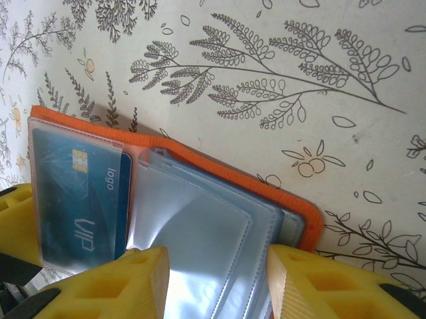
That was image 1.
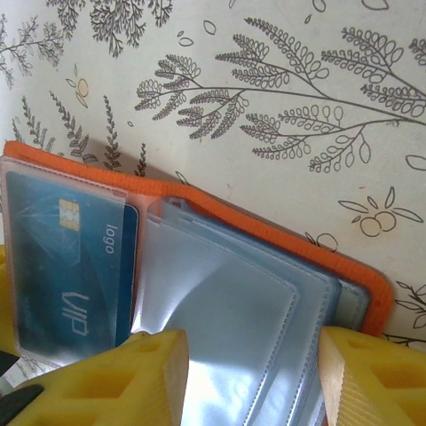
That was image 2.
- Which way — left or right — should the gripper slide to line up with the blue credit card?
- left
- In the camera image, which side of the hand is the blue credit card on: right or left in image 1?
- left
